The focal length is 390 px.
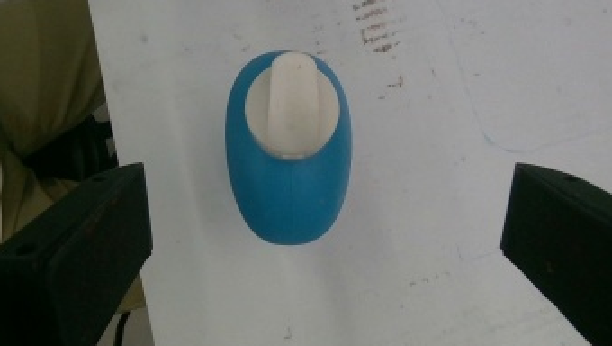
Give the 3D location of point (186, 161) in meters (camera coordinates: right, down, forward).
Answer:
(-0.099, -0.010, 0.320)

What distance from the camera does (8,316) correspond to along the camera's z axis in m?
0.060

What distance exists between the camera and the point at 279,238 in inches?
6.77

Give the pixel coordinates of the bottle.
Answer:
(288, 152)

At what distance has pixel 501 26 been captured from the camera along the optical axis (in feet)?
1.167

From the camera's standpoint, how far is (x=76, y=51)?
1.528 ft

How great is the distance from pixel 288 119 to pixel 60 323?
0.086 meters

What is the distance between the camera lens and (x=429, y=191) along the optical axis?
33.4cm

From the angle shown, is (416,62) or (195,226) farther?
(416,62)

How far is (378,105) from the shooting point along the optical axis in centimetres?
33.8

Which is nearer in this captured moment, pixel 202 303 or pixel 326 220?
pixel 326 220

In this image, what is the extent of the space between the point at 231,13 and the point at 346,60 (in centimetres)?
10.9

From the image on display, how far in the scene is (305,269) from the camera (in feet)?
1.044

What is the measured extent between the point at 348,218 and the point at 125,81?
22.0cm

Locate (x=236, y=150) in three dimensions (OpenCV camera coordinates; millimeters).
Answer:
(-27, -9, 153)

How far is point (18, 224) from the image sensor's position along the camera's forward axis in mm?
418

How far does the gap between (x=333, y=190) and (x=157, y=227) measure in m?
0.204
